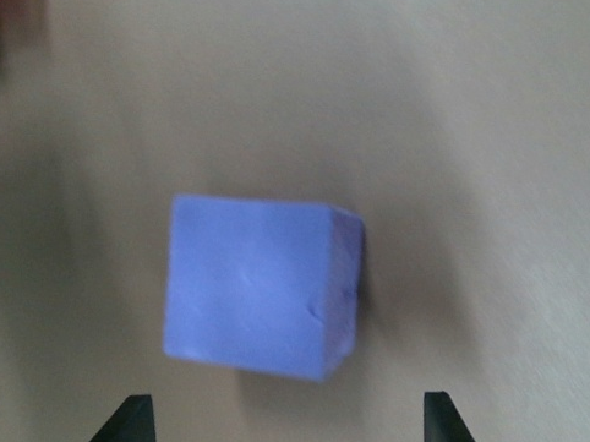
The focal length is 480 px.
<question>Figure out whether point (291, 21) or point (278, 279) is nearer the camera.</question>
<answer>point (278, 279)</answer>
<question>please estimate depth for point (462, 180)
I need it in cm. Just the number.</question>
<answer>19.6</answer>
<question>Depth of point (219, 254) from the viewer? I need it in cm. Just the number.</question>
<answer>16.4</answer>
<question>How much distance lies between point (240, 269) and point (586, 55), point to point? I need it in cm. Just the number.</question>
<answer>16.0</answer>
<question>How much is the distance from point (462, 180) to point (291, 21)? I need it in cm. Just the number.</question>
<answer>10.9</answer>
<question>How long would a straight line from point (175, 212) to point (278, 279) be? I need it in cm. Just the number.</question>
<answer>4.5</answer>
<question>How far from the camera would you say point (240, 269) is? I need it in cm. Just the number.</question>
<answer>16.1</answer>
